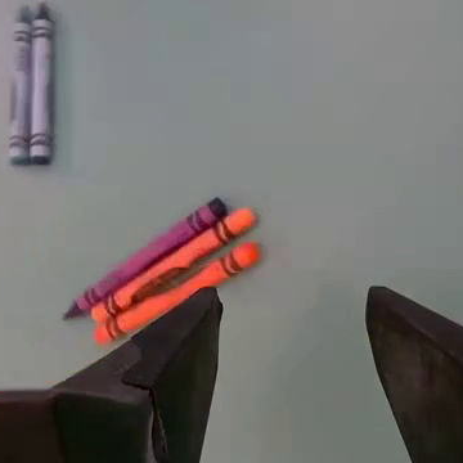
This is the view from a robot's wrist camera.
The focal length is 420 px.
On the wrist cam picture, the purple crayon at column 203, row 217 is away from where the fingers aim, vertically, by 0.5 cm up.
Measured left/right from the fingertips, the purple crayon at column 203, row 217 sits 3.1 cm left.
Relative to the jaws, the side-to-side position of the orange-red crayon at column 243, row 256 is 1.5 cm left.
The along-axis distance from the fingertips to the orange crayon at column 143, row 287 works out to 6.1 cm.
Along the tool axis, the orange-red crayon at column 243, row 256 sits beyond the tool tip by 5.5 cm.
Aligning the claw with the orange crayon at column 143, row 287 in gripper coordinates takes 5.7 cm left and 2.5 cm down.
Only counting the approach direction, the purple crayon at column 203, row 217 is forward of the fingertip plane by 6.5 cm.
